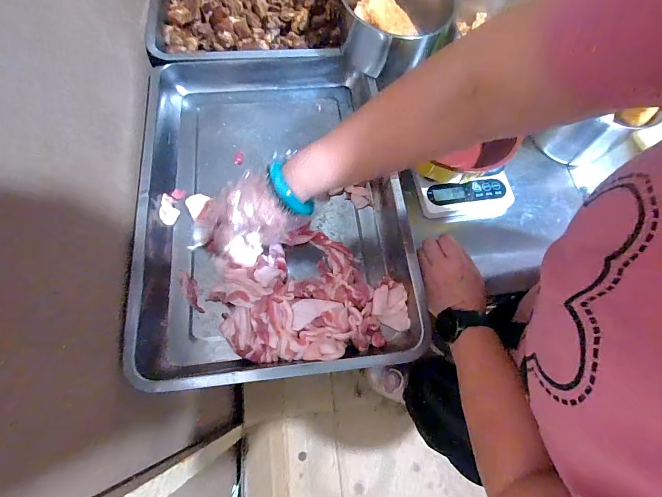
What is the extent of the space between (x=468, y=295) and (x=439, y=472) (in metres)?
0.903

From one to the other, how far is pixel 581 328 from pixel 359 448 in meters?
1.078

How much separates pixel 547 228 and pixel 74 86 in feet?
3.360

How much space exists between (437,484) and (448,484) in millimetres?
32

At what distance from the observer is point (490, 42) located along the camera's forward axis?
26.8 centimetres

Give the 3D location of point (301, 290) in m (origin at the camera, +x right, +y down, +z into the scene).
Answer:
(-0.037, 0.052, 0.423)

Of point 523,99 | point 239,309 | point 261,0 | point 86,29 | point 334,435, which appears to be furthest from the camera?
point 334,435

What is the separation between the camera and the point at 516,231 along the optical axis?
51.3 centimetres

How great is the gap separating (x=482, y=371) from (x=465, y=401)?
42 millimetres

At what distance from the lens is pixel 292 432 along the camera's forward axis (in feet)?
3.636

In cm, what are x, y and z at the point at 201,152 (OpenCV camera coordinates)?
(-20.0, -14.8, 52.9)

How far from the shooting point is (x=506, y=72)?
26.4cm

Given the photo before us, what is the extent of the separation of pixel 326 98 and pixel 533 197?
1.222ft

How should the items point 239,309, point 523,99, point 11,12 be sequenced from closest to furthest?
1. point 523,99
2. point 239,309
3. point 11,12

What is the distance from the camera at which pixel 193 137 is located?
537 mm

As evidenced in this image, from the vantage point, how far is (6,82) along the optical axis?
729mm

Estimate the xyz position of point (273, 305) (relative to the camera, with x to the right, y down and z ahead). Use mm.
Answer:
(-68, 67, 404)

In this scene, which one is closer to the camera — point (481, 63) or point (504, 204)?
point (481, 63)

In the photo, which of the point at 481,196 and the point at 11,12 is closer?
the point at 481,196

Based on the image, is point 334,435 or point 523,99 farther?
point 334,435

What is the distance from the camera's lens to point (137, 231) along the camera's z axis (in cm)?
44.9

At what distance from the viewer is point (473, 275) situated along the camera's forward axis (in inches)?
17.26

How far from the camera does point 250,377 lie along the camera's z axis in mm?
368
